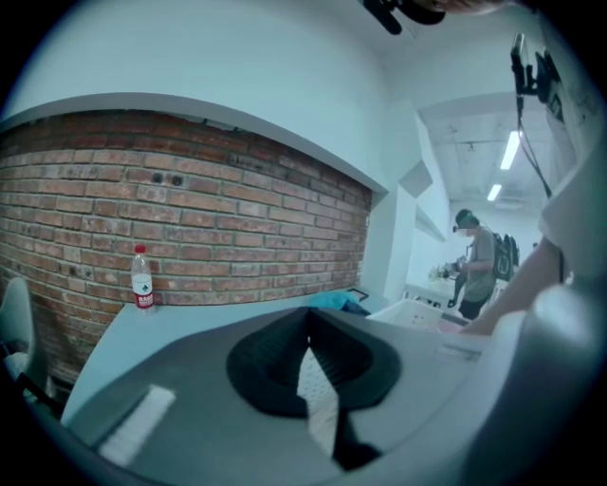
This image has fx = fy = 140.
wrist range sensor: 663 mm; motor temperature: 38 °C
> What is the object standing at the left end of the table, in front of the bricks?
A plastic bottle with a red cap
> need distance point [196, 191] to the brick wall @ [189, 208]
6.4cm
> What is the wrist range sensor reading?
The wrist range sensor reads 663 mm.
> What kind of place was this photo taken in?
An indoor room with white walls
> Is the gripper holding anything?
No, it doesn't appear to be holding anything.
